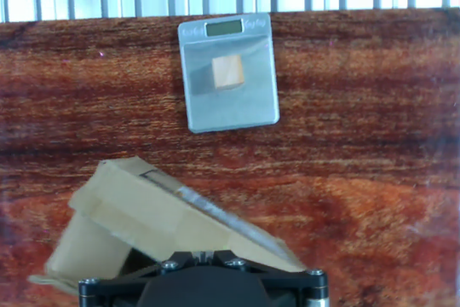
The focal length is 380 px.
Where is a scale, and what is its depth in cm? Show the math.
Location: (226, 43)
Opposite edges: (223, 17), (235, 128)
Size in pixels = √((235 − 223)² + (128 − 17)²) = 112 px
Real size ≈ 12.7 cm
Depth = focal length × real size / size in pixels = 380 × 12.7 / 112 = 43.1 cm
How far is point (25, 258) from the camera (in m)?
0.48
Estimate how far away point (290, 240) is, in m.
0.47
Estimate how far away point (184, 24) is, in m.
0.44
